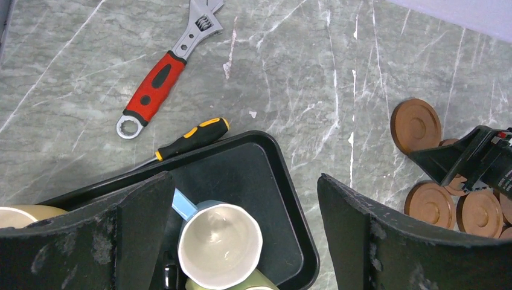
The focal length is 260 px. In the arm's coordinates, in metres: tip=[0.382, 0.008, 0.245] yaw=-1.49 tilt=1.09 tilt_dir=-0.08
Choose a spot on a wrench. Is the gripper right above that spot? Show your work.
Wrench: at (160, 81)
Spot straight below the gripper: (203, 185)
Gap right in the picture: about -0.065 m
Gap up in the picture: about 0.138 m
Picture right, in the arm's axes = (cos(yaw), sin(yaw)) = (cos(-1.49), sin(-1.49)) = (0.081, -0.997)
Picture up, in the arm's axes = (-sin(yaw), cos(yaw)) = (0.997, 0.081)
Move = gap right * picture right + gap up * picture up = -0.065 * (0.081, -0.997) + 0.138 * (0.997, 0.081) = (0.132, 0.076) m
New position = tip + move = (0.382, 0.008) + (0.132, 0.076) = (0.514, 0.084) m
Distance to move = sqrt(0.132^2 + 0.076^2) = 0.152 m
Lined up (within 0.02 m)? 0.152 >= 0.02, so no
